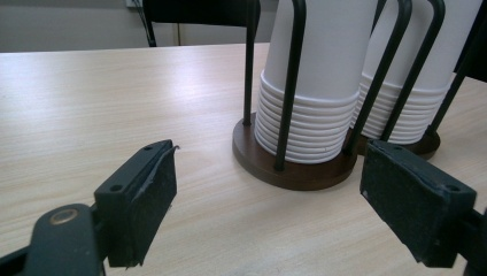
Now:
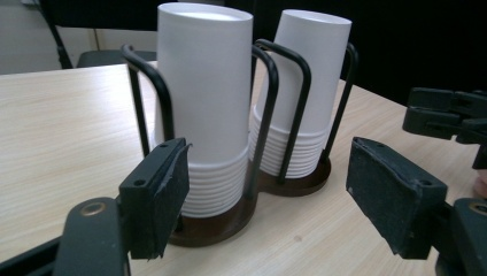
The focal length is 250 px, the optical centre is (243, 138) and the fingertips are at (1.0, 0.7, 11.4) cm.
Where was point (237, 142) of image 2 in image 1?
[349, 83]
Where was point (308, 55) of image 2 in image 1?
out of view
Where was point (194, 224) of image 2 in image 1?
[294, 168]
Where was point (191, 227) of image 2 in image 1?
[290, 169]
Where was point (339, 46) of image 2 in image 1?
out of view
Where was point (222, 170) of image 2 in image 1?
[333, 109]
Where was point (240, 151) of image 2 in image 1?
[352, 93]
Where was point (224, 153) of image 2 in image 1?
[336, 90]
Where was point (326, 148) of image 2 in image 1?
[436, 119]
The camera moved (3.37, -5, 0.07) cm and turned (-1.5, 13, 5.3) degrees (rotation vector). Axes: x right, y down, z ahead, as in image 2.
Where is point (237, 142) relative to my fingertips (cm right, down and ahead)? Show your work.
Match in image 1: (349, 83)
Lens distortion: small
With the camera's turn undone = (349, 83) rotated by (1.5, -13, -5.3) degrees = (282, 73)
Disparity in y = 73 - 142 = -69 px
Pixels from centre = 73 - 138 = -65 px
Depth = (focal length * move down - pixels from centre * move ahead) / disparity = (250 * (-5) - (-65) * 0.07) / (-69) = (-1250 - (-4.55)) / (-69) = -1245.45 / (-69) = 18.1 cm
Right of the camera = (x - centre x) * depth / focal length = (237 - 243) * 18.1 / 250 = -0.4 cm
Down from the camera = (y - centre y) * depth / focal length = (142 - 138) * 18.1 / 250 = 0.3 cm
Offset = (right, down, depth) - fingertips = (-0.4, 0.3, 18.1) - (1.0, 0.7, 11.4) = (-1.4, -0.4, 6.7) cm
Would the fingertips close on that exact spot? no
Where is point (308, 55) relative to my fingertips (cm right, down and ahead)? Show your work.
Match in image 1: out of view, so can't triangulate
Depth by eye ≈ 18.6 cm
Right of the camera = (x - centre x) * depth / focal length = (308 - 243) * 18.6 / 250 = 4.8 cm
Down from the camera = (y - centre y) * depth / focal length = (55 - 138) * 18.6 / 250 = -6.2 cm
Offset = (right, down, depth) - fingertips = (4.8, -6.2, 18.6) - (1.0, 0.7, 11.4) = (3.8, -6.9, 7.2) cm
Would the fingertips close on that exact spot? no
